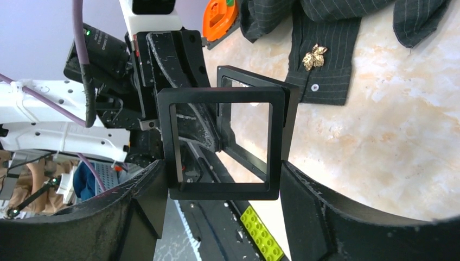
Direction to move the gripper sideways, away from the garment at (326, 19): left.
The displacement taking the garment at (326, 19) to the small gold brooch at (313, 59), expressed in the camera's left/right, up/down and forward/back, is 0.2 centimetres left, 4.3 centimetres down and 4.7 centimetres forward.
